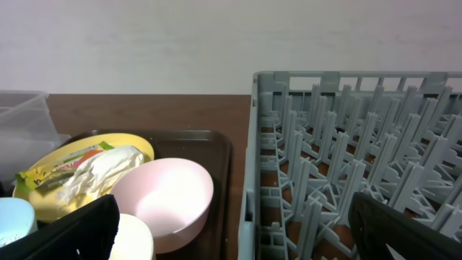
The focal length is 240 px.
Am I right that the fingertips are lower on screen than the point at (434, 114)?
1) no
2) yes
2
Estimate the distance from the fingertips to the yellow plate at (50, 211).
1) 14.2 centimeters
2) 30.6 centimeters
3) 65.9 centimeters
2
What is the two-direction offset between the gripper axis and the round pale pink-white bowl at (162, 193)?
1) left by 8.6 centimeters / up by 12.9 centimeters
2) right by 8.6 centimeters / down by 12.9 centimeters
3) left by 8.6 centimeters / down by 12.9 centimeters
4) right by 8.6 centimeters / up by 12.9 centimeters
3
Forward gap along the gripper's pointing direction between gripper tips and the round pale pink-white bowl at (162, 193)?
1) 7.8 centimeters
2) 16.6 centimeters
2
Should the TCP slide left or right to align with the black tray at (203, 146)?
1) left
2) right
1
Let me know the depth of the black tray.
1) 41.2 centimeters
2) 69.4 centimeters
1
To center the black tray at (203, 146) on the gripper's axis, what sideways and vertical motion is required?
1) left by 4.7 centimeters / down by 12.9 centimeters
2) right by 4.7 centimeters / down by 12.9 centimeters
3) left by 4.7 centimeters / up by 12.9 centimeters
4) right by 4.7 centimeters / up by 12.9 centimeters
1
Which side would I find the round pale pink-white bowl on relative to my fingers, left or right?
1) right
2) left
2
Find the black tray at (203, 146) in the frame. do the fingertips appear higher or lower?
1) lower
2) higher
1
